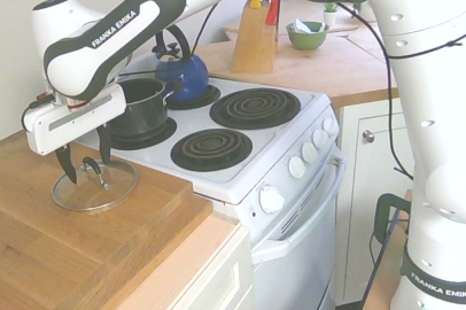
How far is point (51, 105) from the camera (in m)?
0.81
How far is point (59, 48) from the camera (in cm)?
66.5
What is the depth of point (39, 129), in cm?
78.7
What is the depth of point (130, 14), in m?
0.62
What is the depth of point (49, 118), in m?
0.80
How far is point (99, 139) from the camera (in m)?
0.92
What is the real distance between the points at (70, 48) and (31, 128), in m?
0.21
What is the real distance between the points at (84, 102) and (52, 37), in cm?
13.8
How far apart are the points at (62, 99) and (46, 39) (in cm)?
11.0
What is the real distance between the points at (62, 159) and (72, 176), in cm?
4.5
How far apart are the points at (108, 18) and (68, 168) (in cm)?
35.6
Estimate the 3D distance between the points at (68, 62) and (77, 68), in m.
0.02
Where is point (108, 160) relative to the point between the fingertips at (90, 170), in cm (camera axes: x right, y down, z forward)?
3.3, -1.8, 1.6
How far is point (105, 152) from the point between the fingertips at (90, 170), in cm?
4.6
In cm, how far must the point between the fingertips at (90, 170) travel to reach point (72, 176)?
4.8
